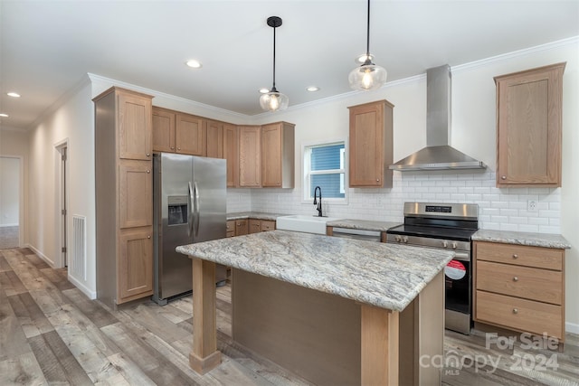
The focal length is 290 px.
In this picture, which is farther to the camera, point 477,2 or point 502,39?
point 502,39

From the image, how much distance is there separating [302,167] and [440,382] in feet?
10.9

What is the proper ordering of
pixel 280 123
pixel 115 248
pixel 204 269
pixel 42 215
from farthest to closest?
pixel 42 215 → pixel 280 123 → pixel 115 248 → pixel 204 269

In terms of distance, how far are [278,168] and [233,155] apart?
0.81 meters

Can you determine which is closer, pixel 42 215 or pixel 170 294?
pixel 170 294

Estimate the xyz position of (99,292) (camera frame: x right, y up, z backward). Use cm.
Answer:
(-223, -117, -343)

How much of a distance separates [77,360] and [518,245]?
365 centimetres

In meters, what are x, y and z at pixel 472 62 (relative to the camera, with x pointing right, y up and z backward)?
(1.94, 1.38, -3.09)

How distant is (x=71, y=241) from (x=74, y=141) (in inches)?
54.8

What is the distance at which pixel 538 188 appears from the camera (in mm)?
2750

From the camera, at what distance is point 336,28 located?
2.45 metres

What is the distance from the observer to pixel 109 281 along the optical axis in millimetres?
3242

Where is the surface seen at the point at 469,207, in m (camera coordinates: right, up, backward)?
(1.90, -0.15, -3.08)

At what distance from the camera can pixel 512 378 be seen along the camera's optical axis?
202cm

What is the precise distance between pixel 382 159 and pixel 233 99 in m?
2.36

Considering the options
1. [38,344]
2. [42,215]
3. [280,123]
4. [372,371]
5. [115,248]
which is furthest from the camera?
[42,215]

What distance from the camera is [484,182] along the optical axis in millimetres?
3041

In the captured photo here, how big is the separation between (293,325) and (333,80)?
9.39ft

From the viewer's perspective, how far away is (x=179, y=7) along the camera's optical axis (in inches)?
85.3

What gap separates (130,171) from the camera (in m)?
3.20

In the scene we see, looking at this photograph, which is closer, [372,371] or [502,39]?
[372,371]

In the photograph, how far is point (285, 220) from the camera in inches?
160

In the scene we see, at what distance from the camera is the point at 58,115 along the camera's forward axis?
450cm
